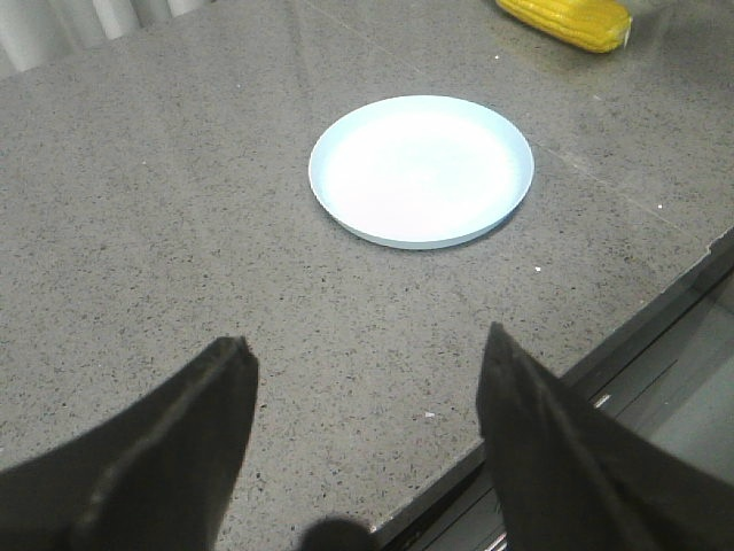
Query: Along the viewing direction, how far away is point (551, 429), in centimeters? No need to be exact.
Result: 9 cm or so.
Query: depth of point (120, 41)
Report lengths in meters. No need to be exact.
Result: That's 0.67 m.
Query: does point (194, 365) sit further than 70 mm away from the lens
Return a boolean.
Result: True
